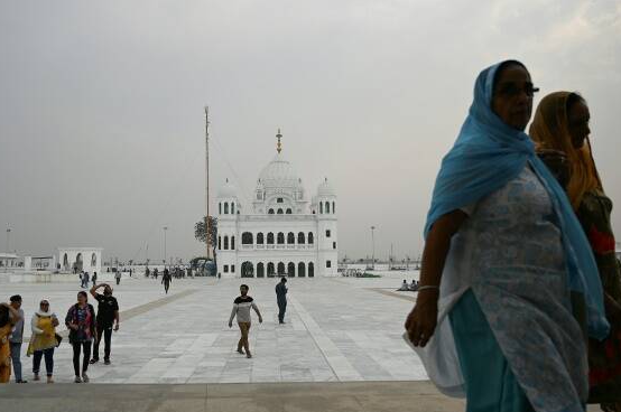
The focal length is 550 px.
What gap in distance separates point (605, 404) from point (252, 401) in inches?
88.5

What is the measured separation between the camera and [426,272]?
2129 mm

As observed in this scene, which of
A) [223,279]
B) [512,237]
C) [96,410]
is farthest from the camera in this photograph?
[223,279]

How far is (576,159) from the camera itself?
8.70ft

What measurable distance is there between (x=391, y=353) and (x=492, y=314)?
818cm

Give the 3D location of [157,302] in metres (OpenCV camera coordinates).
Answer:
(-6.00, 3.78, 21.48)

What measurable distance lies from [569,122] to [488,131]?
741 mm

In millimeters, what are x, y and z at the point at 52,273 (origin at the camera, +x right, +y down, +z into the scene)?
(-23427, 6149, 49023)

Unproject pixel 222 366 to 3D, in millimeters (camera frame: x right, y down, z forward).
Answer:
(-1381, 2498, 8675)

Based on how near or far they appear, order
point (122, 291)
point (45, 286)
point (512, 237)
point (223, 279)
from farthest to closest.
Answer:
point (223, 279) > point (45, 286) > point (122, 291) > point (512, 237)

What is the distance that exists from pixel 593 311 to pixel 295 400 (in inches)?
96.6

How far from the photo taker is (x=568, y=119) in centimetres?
268

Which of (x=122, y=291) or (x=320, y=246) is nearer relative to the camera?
(x=122, y=291)

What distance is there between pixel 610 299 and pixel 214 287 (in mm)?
35644

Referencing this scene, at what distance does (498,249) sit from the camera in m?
2.05

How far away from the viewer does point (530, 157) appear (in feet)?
7.26

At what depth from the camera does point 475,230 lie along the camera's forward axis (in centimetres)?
211

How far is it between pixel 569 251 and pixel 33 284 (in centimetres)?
4336

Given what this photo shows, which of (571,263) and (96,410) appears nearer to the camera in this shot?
(571,263)

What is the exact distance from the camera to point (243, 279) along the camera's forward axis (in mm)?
56741

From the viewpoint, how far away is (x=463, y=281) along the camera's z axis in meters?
2.11

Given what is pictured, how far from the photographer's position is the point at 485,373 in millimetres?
2036
